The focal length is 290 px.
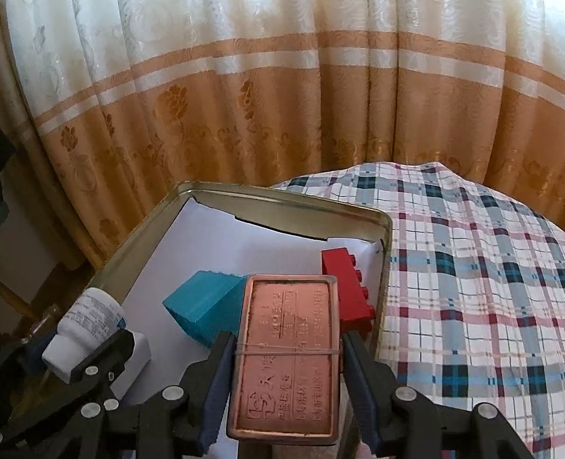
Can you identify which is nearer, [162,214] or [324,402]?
[324,402]

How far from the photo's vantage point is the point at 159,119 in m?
0.544

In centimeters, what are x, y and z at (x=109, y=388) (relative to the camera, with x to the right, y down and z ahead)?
(-8.0, 6.9, 9.7)

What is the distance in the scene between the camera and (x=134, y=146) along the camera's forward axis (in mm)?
631

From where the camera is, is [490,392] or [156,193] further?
[156,193]

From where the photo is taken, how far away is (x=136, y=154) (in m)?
0.645

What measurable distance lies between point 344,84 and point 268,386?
1.576ft

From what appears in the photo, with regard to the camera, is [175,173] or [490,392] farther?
[175,173]

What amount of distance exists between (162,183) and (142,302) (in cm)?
58.3

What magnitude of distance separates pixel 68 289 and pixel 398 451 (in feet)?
4.567

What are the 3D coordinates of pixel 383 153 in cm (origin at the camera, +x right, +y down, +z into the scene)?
(18.4, -14.4, 49.6)

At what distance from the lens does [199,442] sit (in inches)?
2.27

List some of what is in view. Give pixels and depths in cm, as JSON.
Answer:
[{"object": "plaid cloth", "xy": [493, 316], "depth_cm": 17.9}, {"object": "copper-coloured flat tin", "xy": [288, 354], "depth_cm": 10.3}]

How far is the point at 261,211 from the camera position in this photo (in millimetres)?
262

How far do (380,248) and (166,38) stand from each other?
571 mm

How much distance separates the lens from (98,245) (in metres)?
0.896

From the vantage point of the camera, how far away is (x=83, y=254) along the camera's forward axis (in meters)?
1.057

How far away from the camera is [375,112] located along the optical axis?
1.492 feet
